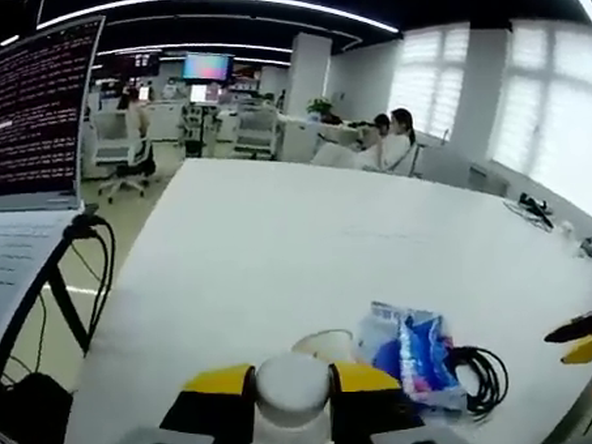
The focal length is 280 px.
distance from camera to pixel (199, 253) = 47 cm
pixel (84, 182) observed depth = 273 cm
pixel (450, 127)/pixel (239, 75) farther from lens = pixel (239, 75)
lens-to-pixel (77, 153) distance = 23 cm
